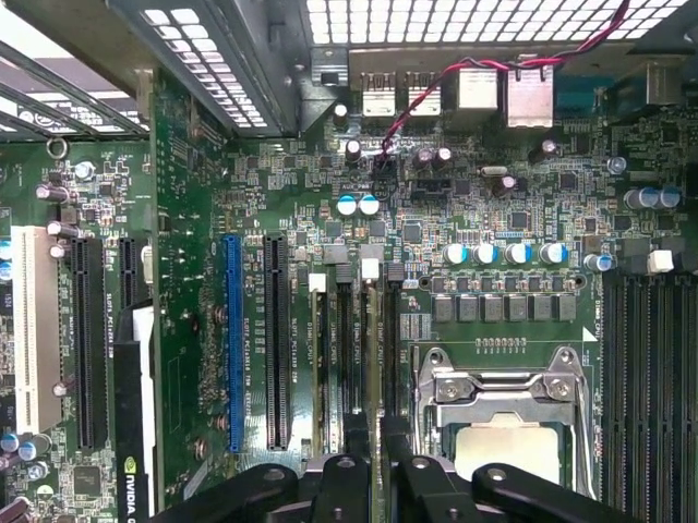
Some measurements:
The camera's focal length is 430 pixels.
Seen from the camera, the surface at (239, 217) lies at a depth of 186 millimeters.
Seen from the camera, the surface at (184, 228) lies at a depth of 132 millimeters.
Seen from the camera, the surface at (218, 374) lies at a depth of 163 millimeters.
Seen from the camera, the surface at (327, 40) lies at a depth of 144 millimeters.
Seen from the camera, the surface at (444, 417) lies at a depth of 180 millimeters.
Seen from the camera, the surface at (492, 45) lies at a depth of 149 millimeters.
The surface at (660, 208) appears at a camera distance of 182 millimeters.
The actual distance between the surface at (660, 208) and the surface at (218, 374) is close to 194 millimeters.
